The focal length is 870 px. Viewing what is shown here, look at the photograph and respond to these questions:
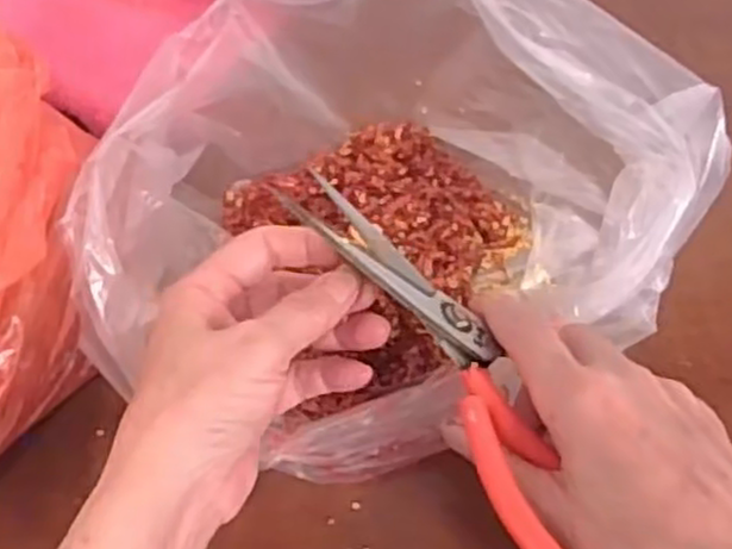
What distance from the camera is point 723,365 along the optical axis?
1.322 feet

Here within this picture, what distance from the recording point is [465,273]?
1.403 ft

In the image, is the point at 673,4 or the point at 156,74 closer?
the point at 156,74

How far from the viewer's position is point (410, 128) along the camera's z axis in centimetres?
46.9

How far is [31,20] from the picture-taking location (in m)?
0.497

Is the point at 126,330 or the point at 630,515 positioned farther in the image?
the point at 126,330

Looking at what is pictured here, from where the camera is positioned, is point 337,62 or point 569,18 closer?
point 569,18

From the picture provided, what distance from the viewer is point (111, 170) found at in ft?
1.127

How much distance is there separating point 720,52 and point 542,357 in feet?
0.973

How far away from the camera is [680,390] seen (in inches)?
12.42

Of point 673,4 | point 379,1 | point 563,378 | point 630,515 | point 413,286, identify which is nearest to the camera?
point 630,515

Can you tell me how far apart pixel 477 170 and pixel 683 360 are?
0.143 m

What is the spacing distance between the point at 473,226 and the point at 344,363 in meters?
0.123

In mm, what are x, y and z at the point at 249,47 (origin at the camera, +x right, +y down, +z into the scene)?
(-52, -101, 390)

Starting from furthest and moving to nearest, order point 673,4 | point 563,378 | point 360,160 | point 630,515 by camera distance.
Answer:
point 673,4 → point 360,160 → point 563,378 → point 630,515

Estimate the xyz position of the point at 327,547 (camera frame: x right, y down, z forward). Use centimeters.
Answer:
(-1.6, 11.8, 37.1)

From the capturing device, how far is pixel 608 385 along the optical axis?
0.975ft

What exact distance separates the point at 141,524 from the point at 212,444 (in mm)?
34

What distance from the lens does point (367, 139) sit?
46.0 centimetres

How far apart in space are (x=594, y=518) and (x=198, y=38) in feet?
0.810

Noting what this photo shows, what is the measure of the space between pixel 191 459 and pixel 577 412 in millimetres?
130

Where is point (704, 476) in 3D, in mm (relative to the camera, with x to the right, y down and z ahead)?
(110, 66, 280)

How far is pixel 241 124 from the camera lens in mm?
406
